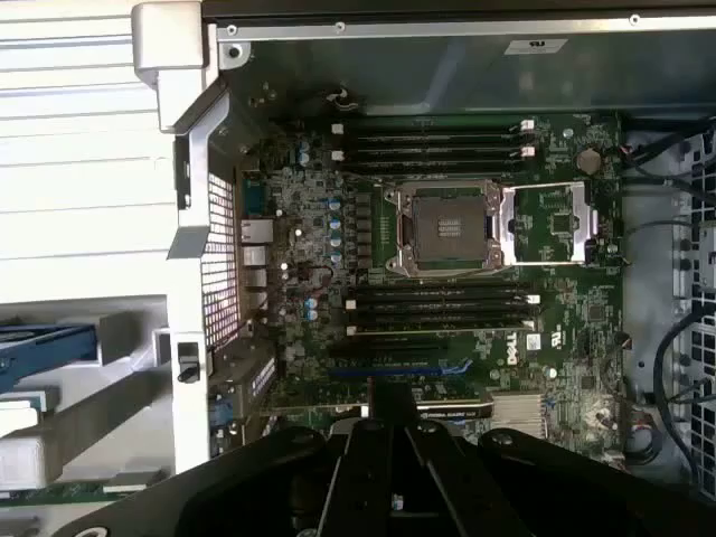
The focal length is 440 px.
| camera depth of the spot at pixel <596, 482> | 3.5 inches |
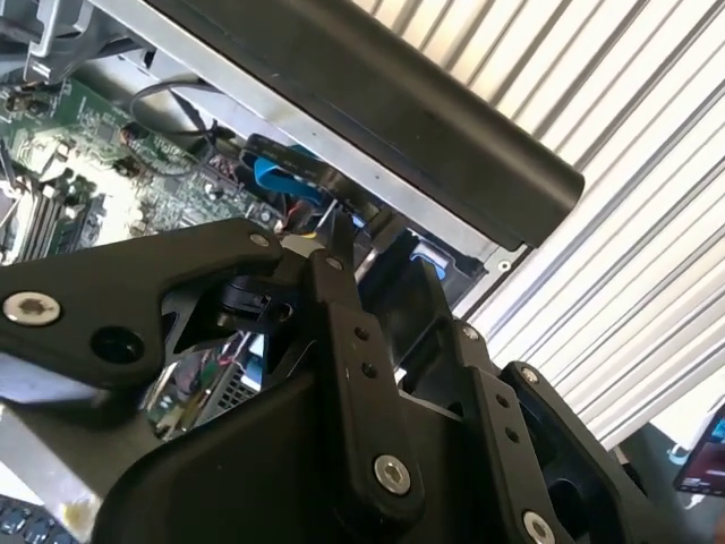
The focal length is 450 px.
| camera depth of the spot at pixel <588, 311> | 14.8 inches |
